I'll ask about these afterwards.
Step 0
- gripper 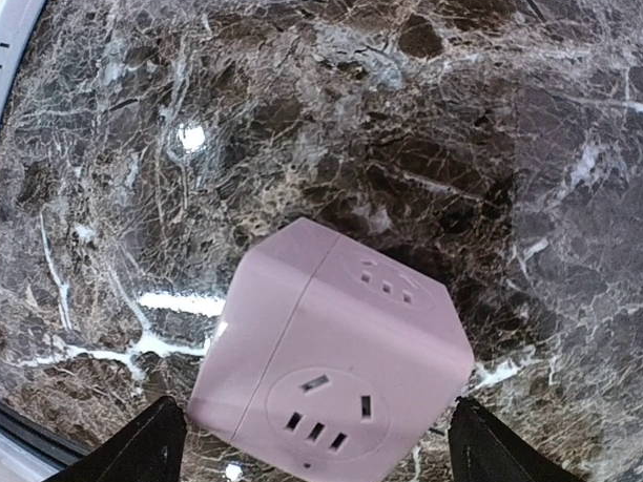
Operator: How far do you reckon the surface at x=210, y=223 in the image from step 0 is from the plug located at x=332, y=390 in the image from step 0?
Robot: Around 0.089 m
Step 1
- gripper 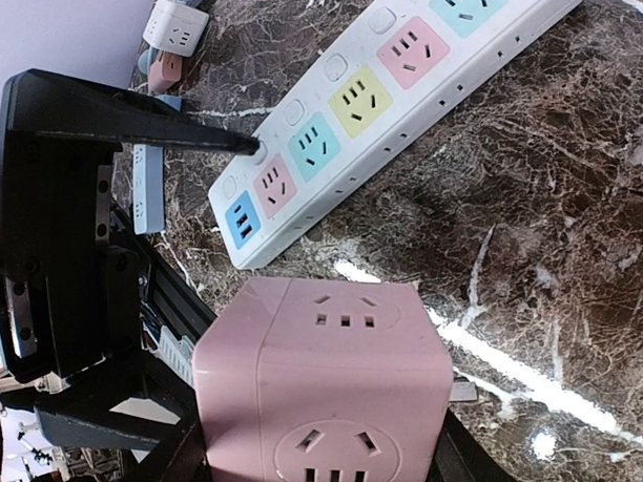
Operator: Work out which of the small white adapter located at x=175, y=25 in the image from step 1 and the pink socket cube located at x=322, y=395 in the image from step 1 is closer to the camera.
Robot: The pink socket cube
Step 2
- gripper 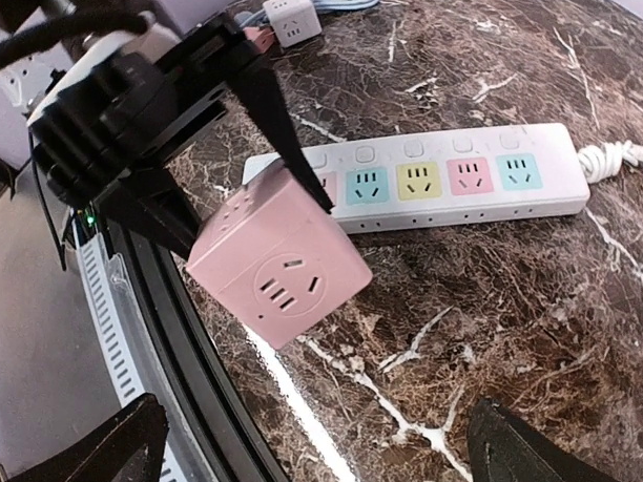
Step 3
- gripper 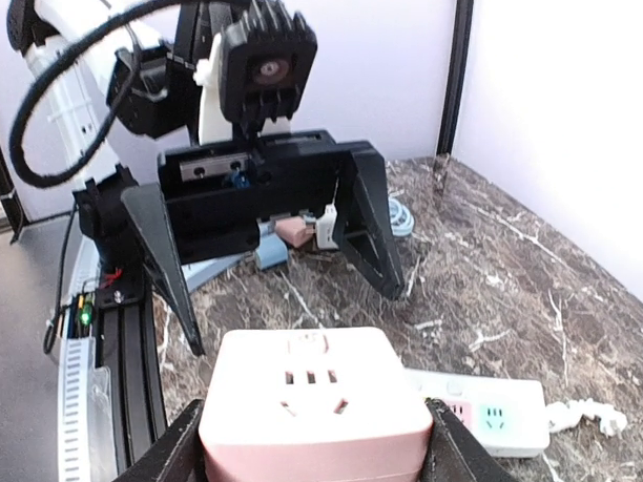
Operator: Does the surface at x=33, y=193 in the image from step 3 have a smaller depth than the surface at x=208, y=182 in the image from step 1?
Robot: No
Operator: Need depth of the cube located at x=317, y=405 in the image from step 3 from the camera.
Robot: Around 0.088 m
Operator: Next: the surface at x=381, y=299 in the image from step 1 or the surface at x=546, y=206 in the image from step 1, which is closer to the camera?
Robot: The surface at x=381, y=299 in the image from step 1
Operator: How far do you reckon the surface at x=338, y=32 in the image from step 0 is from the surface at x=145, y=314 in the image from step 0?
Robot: Around 0.150 m
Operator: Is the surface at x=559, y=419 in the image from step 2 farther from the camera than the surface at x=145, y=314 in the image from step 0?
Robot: Yes
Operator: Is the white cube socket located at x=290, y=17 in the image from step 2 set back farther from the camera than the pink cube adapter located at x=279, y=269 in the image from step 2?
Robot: Yes
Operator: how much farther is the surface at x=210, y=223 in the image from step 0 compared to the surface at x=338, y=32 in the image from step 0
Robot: Around 0.025 m
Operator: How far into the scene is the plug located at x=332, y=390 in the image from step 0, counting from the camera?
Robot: Around 0.078 m
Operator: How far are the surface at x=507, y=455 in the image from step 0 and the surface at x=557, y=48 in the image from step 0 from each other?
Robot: Around 0.134 m
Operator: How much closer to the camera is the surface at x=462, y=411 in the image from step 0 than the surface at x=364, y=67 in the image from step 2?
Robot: 0.292 m
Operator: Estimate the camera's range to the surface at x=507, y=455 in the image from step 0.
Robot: Around 0.062 m
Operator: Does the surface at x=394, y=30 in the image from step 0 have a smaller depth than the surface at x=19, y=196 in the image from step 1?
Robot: No
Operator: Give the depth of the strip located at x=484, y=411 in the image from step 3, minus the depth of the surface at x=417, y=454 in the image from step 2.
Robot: 0.070 m
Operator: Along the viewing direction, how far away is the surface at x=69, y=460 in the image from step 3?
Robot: Around 0.248 m
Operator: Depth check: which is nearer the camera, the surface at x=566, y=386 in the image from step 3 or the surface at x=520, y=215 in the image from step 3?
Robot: The surface at x=566, y=386 in the image from step 3
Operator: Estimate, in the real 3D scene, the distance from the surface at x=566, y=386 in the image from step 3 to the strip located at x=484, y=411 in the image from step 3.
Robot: Around 0.143 m
